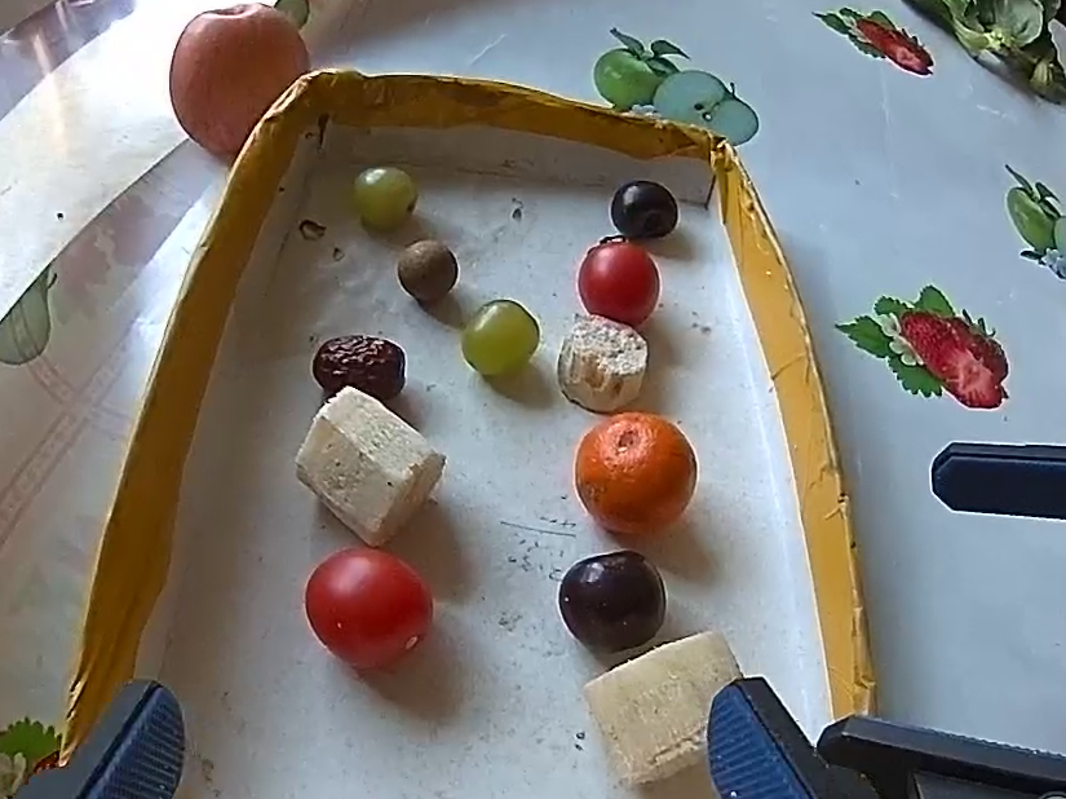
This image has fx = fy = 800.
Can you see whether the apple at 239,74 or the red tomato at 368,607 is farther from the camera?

apple

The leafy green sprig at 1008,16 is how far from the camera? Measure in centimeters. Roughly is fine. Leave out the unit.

43

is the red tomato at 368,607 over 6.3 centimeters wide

no

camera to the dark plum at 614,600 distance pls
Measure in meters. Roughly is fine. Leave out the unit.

0.20

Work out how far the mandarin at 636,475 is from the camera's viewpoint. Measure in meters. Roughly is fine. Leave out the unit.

0.22

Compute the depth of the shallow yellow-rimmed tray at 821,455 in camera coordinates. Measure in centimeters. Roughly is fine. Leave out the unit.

22

